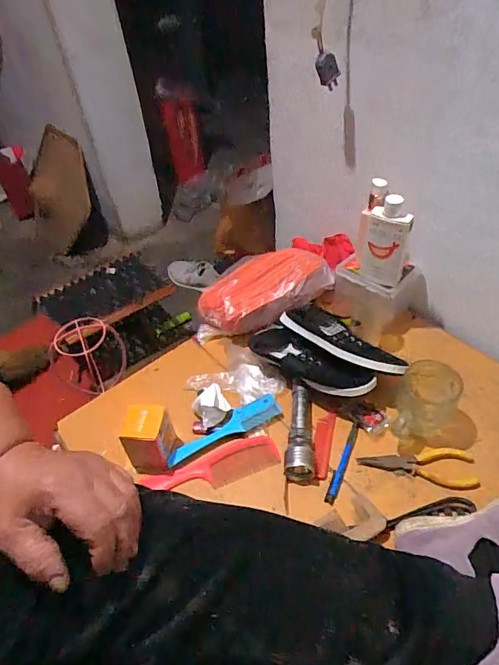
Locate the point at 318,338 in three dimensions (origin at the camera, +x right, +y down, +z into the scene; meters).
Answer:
(0.109, 0.009, 0.708)

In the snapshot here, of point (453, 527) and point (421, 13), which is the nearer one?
point (453, 527)

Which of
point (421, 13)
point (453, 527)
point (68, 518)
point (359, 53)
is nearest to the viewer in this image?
point (68, 518)

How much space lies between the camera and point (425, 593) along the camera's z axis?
14.98 inches

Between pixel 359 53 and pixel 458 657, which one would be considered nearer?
pixel 458 657

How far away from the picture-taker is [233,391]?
2.429ft

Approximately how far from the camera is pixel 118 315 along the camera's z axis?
1.272 meters

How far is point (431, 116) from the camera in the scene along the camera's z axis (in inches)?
25.44

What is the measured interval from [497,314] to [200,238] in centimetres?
127.0

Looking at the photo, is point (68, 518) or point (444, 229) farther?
point (444, 229)

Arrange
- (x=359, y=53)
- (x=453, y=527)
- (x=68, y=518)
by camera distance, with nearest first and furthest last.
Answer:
1. (x=68, y=518)
2. (x=453, y=527)
3. (x=359, y=53)

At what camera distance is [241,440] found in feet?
2.183

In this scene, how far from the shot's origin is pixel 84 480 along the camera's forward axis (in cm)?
32.7

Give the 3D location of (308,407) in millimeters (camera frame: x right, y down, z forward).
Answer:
(93, 117, 701)

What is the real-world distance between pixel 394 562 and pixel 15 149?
211.1 cm

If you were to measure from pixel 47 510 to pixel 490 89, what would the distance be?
0.671 meters

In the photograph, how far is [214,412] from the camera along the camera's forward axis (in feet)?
2.246

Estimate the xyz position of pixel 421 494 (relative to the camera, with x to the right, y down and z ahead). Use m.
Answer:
(0.228, 0.214, 0.593)

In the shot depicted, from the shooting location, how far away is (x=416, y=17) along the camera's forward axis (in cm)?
58.6

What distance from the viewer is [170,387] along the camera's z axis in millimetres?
765

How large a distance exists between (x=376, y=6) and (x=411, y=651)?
2.441ft

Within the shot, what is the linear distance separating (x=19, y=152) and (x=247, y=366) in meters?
1.698

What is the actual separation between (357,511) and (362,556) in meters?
0.183
